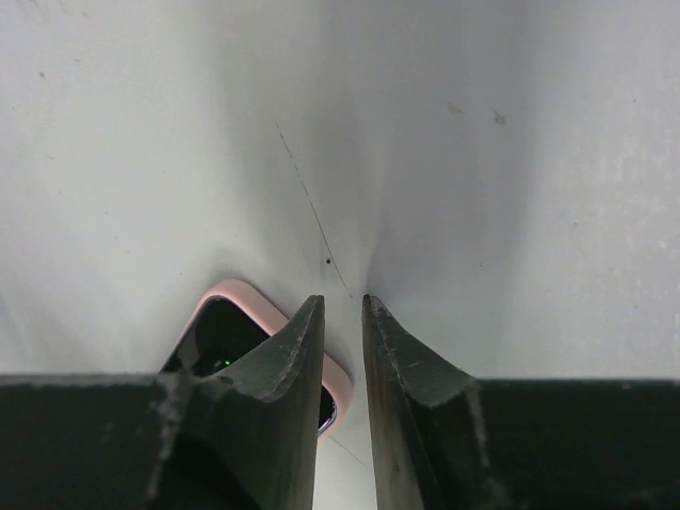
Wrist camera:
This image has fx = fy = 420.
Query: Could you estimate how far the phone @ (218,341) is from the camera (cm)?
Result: That's 17.5 centimetres.
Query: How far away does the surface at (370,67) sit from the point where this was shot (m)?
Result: 0.120 metres, roughly.
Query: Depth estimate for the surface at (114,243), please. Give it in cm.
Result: About 20.5 centimetres from the camera.
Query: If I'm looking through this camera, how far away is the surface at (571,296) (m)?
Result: Around 0.117 metres.
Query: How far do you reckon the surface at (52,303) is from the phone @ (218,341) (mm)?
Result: It's about 150 millimetres.
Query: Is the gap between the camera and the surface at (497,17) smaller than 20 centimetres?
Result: yes
